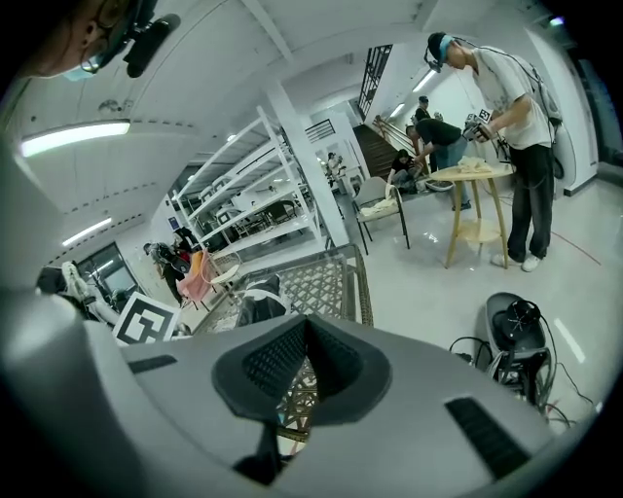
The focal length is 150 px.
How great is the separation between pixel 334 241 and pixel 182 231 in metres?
5.269

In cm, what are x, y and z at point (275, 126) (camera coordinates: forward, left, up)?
(160.6, 45.5, 155.9)

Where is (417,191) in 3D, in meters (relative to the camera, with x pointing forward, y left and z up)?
(1.950, -1.682, 0.852)

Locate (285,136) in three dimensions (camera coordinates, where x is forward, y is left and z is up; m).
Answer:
(1.687, 0.331, 1.445)

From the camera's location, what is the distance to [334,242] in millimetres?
2058

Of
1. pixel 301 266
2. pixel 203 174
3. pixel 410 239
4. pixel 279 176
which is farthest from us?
pixel 279 176

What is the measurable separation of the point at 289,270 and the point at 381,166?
14.185 feet

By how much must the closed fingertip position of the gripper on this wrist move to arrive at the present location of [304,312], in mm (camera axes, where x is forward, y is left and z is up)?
(259, 10, -125)

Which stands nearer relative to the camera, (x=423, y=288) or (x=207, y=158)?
(x=423, y=288)

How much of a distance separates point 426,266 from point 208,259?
286.0cm

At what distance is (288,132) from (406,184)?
2.055 meters

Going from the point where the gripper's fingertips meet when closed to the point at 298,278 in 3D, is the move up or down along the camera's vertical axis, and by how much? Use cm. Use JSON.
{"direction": "down", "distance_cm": 7.3}

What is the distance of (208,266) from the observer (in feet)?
6.840

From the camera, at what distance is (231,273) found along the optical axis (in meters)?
1.648

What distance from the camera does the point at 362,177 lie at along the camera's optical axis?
344.2cm

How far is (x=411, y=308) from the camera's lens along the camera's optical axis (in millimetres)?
850

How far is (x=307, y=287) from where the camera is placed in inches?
18.35

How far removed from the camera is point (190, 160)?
2.207 m

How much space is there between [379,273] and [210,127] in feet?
10.804

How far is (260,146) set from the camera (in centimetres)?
191.7

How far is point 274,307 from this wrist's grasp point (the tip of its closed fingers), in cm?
12.7

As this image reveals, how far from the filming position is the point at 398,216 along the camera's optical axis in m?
2.082

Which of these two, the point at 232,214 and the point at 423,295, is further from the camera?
the point at 232,214

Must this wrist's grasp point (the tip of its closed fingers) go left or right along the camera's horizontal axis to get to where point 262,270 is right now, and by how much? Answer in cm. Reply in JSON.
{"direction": "left", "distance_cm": 24.1}

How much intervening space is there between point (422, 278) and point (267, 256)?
7.484ft

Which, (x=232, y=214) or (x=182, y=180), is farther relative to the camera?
(x=182, y=180)

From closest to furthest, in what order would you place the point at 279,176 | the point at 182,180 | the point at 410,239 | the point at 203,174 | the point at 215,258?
the point at 410,239 → the point at 203,174 → the point at 215,258 → the point at 182,180 → the point at 279,176
